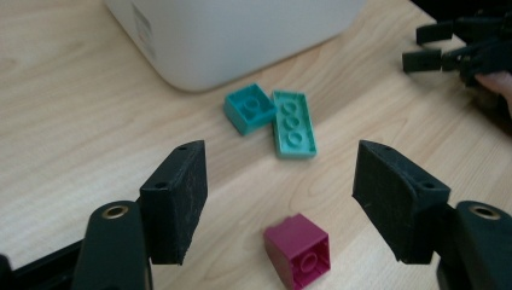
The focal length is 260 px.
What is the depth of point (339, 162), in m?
0.23
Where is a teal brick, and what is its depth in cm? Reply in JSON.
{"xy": [294, 133], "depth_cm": 22.1}
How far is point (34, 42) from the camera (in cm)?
21.9
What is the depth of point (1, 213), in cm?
15.6
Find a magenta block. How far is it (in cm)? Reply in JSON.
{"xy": [296, 238], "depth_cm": 16.4}
